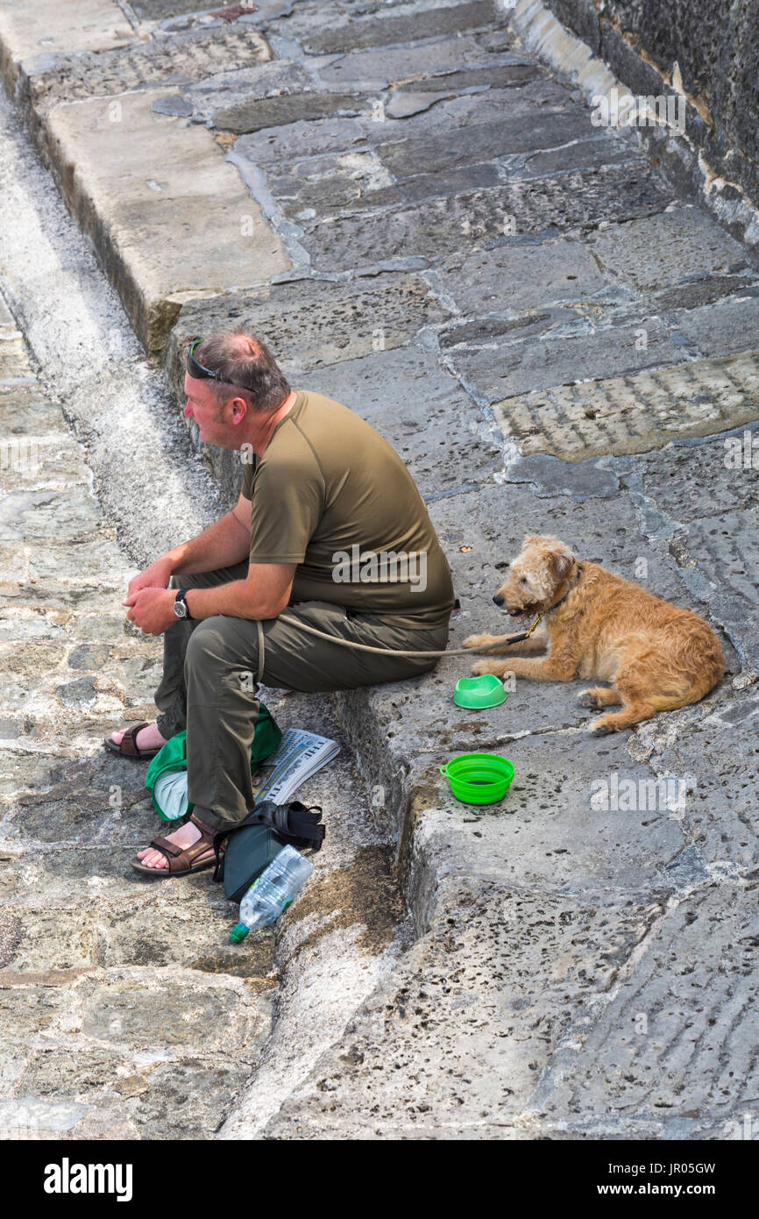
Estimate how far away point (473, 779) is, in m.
6.98
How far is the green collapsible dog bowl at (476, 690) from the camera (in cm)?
781.6
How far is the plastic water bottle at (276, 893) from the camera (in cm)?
751.2
